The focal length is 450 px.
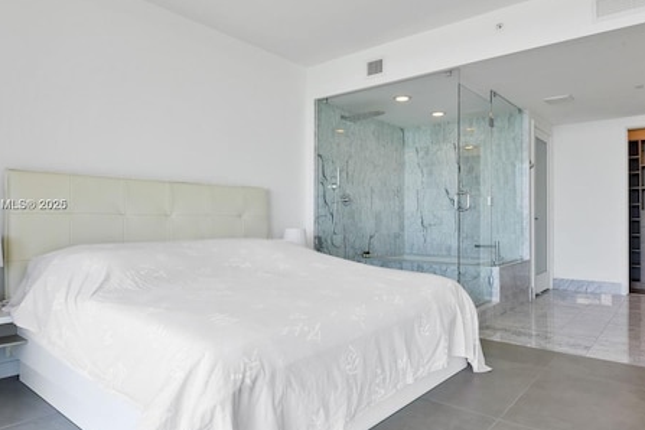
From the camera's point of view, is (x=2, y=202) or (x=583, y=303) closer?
(x=2, y=202)

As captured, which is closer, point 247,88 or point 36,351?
point 36,351

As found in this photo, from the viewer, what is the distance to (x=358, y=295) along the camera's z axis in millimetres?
2384

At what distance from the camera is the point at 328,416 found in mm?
1771

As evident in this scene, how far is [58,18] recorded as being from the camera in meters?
3.05

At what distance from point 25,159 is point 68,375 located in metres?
1.46

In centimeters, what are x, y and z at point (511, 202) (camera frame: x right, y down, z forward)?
(226, -15, 527)

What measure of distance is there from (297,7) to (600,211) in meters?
4.77

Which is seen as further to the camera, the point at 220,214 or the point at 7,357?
the point at 220,214

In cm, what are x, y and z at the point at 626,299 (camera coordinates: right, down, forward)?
(366, 101, 526)

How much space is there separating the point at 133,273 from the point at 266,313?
39.2 inches

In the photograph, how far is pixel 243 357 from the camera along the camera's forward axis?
1.53 metres

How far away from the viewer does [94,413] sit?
208cm

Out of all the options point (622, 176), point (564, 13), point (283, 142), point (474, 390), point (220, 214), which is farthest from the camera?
point (622, 176)

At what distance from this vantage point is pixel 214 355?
1492mm

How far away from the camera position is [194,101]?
380 centimetres

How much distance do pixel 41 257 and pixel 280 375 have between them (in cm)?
193

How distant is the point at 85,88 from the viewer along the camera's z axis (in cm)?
317

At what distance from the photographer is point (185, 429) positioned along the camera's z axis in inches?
55.9

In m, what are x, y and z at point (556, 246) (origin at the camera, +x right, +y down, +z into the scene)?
(3.29, 0.43, 6.18)

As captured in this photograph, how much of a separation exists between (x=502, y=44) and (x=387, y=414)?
2.77 metres

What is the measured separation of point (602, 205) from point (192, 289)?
5538mm

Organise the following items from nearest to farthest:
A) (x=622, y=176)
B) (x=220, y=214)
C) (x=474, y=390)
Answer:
(x=474, y=390), (x=220, y=214), (x=622, y=176)
